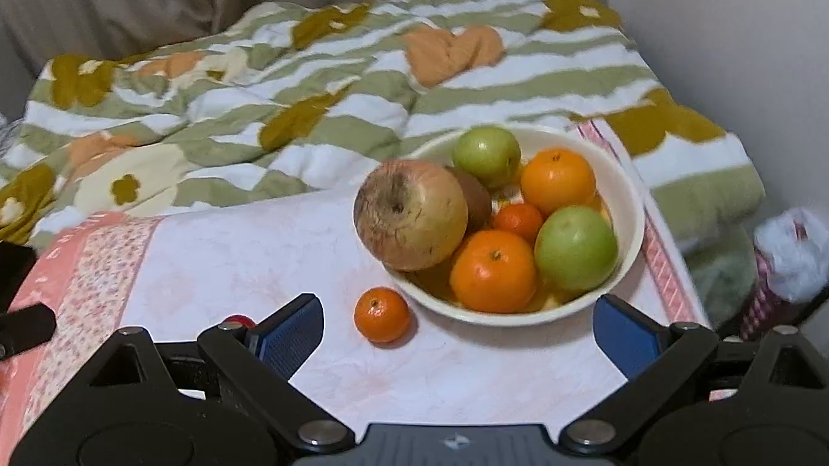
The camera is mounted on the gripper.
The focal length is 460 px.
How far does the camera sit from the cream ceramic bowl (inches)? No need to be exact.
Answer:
~13 inches
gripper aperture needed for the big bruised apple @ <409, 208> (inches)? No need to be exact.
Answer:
~3 inches
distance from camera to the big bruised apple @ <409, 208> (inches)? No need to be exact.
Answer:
~11 inches
